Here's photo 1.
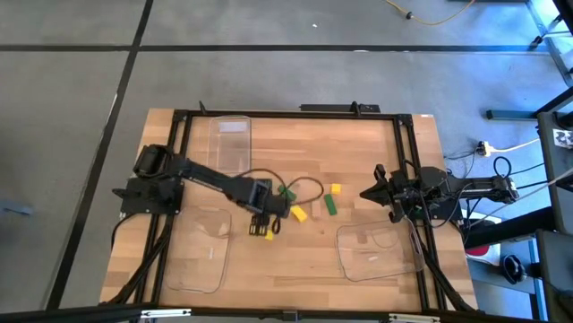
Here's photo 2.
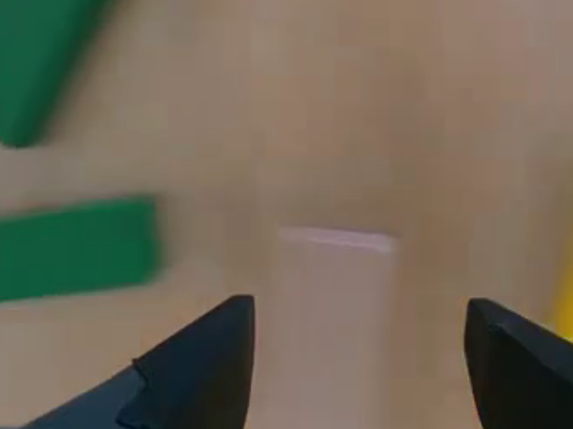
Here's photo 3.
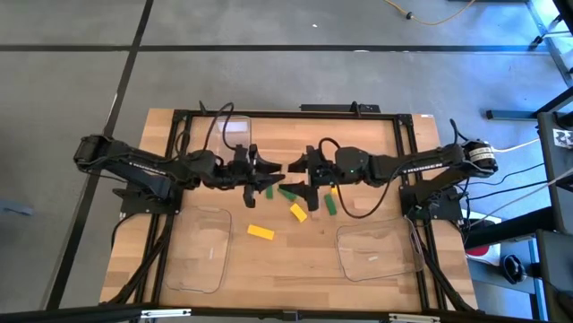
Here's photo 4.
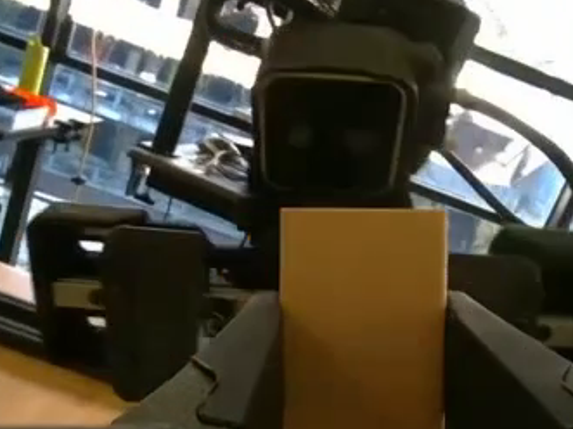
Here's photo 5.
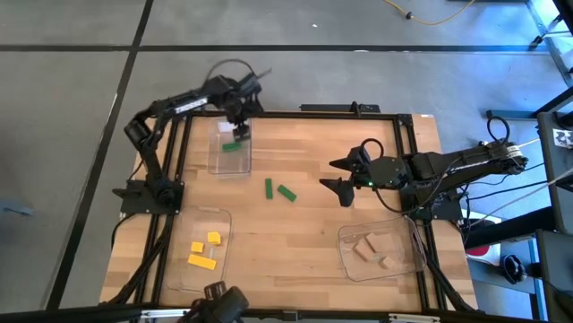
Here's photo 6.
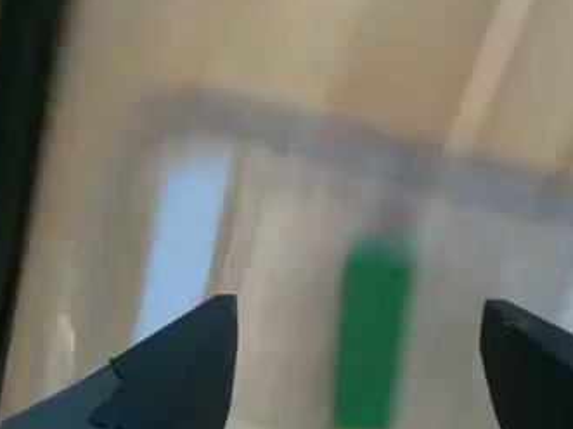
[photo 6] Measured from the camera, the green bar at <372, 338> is 0.227 meters away.
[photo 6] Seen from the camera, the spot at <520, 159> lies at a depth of 0.213 meters.
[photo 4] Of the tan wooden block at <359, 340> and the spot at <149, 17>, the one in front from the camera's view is the tan wooden block at <359, 340>.
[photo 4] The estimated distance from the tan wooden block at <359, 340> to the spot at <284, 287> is 0.016 meters.
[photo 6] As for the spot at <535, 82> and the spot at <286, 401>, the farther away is the spot at <286, 401>.
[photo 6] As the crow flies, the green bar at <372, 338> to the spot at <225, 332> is 0.147 meters.
